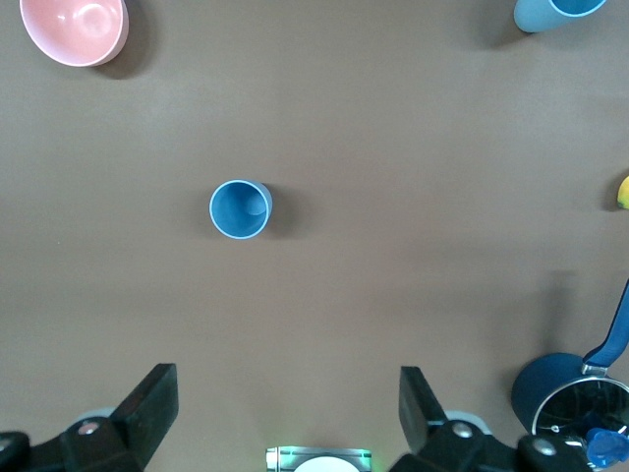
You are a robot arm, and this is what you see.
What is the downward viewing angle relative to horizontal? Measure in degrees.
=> 77 deg
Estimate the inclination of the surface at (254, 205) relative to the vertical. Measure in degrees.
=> 83 deg
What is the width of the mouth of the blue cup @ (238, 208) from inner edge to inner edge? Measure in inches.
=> 2.8 inches
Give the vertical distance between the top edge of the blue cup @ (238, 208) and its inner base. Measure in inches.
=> 4.0 inches
